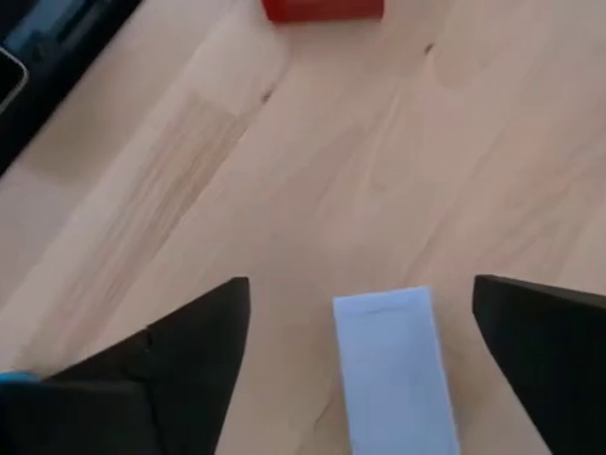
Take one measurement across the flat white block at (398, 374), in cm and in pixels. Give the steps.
Physical size ≈ 3.4 cm
Endpoints: (344, 382), (444, 369)
Apparent size = √((444 − 344)² + (382 − 369)²) = 101 px
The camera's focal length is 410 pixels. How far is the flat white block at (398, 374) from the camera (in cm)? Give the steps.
Distance = focal length × physical size ÷ apparent size = 410 × 3.4 ÷ 101 = 13.8 cm
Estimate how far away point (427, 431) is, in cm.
13.4
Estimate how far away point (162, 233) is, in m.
0.180
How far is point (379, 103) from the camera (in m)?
0.181
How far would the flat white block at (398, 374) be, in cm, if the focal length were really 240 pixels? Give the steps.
Distance = focal length × physical size ÷ apparent size = 240 × 3.4 ÷ 101 = 8.1 cm
